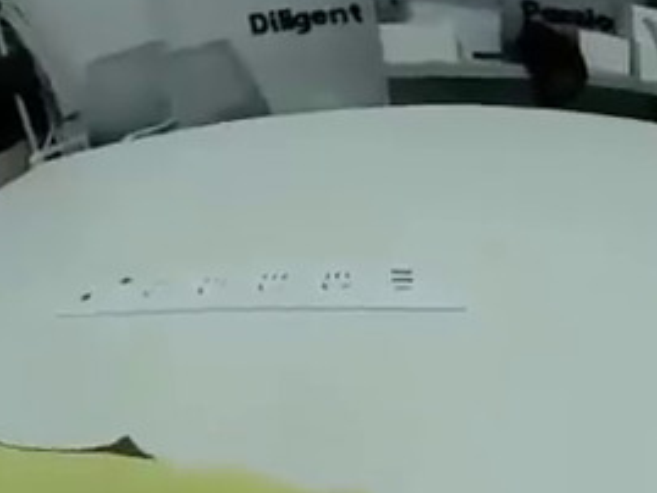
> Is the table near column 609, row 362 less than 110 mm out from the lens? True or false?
False
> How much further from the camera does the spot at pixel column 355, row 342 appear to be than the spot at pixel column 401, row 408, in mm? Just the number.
48
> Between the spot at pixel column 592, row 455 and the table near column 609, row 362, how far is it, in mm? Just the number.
69
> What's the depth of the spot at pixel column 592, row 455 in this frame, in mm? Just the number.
188
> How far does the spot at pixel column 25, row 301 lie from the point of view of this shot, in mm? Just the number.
370
